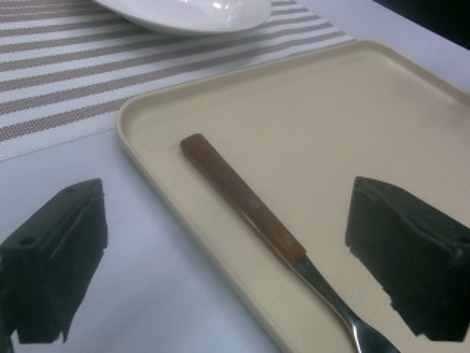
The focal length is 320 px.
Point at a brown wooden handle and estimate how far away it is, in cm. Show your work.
Pixel: (203, 155)
Endpoints: (186, 138), (300, 257)
Size in the image = sqrt((300 - 186)^2 + (257 - 138)^2) = 165 px
Physical size ≈ 10.0 cm
Depth = focal length * physical size / size in the image = 320 * 10.0 / 165 = 19.4 cm
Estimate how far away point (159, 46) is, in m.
0.294
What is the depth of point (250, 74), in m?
0.281
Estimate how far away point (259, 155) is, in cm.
22.6
